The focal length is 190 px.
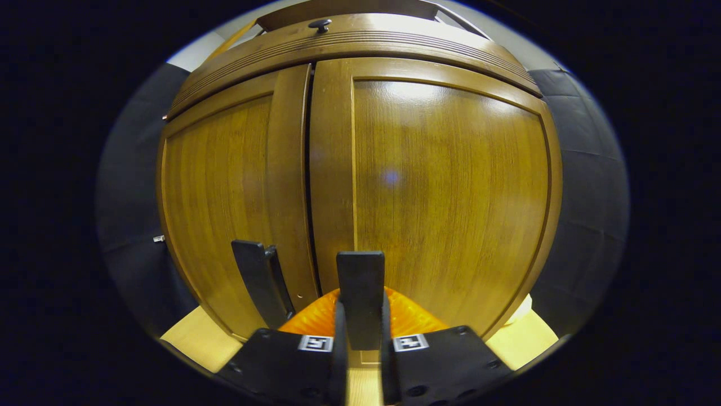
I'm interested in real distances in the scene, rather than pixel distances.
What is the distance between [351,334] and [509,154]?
0.699 ft

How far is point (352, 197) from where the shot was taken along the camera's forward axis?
0.124 metres

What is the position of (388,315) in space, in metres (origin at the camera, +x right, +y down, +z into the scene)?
(0.016, 0.073, 0.090)

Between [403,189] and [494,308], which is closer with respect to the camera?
[403,189]

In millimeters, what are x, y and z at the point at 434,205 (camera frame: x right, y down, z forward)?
(54, -2, 128)

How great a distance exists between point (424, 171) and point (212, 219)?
0.684 feet

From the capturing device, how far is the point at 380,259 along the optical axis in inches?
4.12

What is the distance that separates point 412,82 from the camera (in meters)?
0.105

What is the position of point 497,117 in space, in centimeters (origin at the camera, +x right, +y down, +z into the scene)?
(11.9, -9.0, 10.6)

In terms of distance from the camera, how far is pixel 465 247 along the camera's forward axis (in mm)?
135

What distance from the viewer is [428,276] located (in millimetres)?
144

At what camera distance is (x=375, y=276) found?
10.6cm

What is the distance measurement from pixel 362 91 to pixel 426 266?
0.553ft

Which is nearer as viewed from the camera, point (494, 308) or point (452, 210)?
point (452, 210)

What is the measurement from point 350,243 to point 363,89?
133 mm

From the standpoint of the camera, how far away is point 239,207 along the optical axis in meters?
0.138

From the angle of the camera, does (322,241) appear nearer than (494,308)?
Yes

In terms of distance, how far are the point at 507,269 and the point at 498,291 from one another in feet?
0.125

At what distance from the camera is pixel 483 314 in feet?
0.518

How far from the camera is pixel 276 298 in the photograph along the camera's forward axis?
11.6 centimetres

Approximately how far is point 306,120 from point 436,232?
0.139 metres
